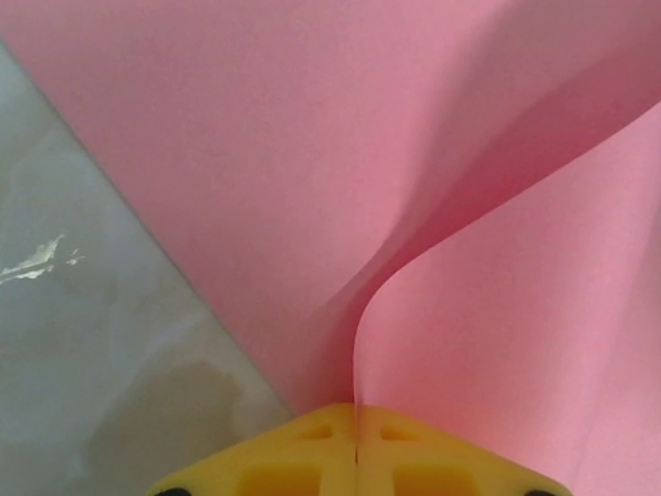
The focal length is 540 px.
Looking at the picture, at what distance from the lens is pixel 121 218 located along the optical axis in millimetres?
81

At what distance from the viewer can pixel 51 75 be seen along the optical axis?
7.4cm

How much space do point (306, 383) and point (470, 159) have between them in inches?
1.88

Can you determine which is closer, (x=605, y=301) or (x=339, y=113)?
(x=339, y=113)

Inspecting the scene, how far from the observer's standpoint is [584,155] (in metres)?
0.098

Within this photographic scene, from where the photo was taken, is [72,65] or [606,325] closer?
[72,65]

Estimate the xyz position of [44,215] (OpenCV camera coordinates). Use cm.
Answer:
(-4.0, -0.5, 7.8)

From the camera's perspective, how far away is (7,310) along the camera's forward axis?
0.080 m

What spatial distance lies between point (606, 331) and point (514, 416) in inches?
1.01

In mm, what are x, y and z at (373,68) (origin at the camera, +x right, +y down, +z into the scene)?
(7, -28, 85)

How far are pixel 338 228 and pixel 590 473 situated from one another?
0.082 m

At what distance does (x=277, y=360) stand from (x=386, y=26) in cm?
5.7

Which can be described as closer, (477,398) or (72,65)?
(72,65)

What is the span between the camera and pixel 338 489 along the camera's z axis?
0.212 feet

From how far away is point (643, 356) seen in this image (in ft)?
0.371

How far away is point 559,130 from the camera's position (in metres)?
0.096

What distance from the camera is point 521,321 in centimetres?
10.2

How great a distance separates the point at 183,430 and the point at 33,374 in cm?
2.4

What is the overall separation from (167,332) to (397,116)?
0.050 meters

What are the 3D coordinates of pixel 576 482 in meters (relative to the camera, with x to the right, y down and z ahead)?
(0.054, 0.051, 0.116)

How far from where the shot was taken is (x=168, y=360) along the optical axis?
8.7 centimetres
